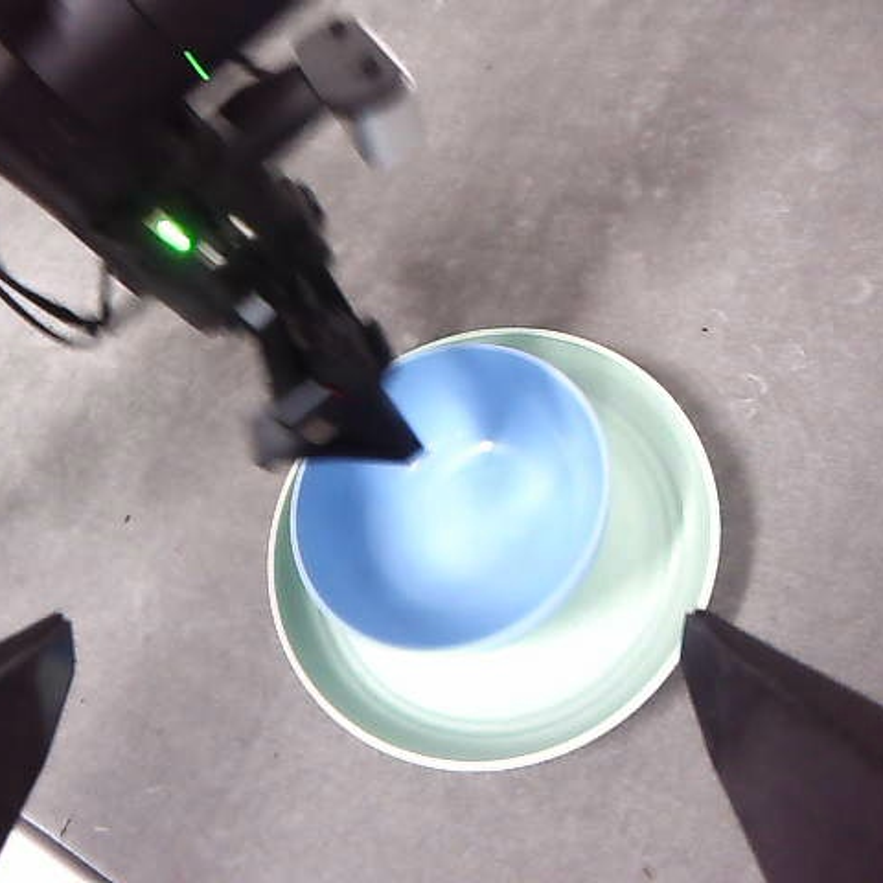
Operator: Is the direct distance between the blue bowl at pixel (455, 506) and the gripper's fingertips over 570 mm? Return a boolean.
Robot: False
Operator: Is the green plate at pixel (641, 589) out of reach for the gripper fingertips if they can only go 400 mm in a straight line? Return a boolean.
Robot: False
